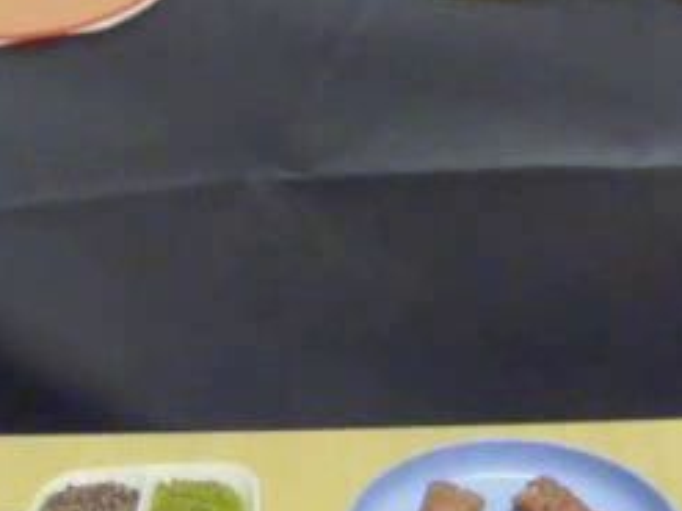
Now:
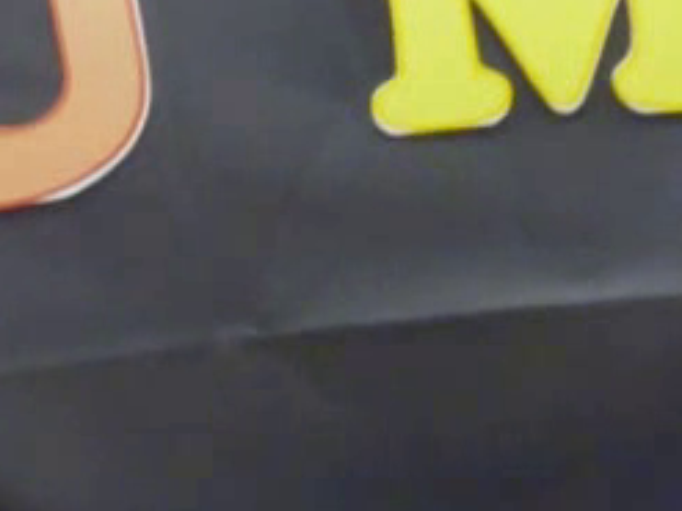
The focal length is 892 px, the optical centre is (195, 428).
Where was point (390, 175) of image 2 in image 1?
[435, 32]
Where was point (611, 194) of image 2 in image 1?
[653, 70]
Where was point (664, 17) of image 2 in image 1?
out of view
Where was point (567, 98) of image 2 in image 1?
out of view
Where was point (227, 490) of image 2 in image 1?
[248, 346]
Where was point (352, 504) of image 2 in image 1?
[378, 367]
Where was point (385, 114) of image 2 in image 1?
out of view
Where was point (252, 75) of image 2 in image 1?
out of view
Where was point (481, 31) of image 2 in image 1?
out of view
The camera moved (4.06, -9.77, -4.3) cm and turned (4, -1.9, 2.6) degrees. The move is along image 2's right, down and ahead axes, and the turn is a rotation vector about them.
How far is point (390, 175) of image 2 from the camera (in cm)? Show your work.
Same point in image 1: (435, 32)
Lens distortion: too large to triangulate
Depth ≈ 70.6 cm
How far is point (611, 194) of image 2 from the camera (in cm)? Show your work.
Same point in image 1: (653, 70)
Lens distortion: too large to triangulate
Depth ≈ 67.6 cm
